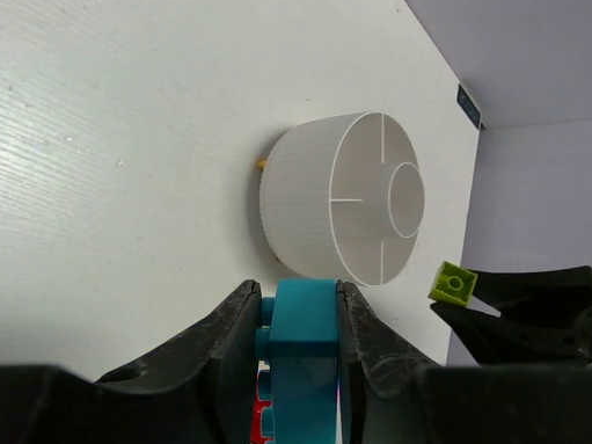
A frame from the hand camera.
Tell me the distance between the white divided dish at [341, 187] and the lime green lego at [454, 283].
0.135m.
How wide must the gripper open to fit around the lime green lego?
0.034m.
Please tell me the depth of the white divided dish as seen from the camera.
0.374m.
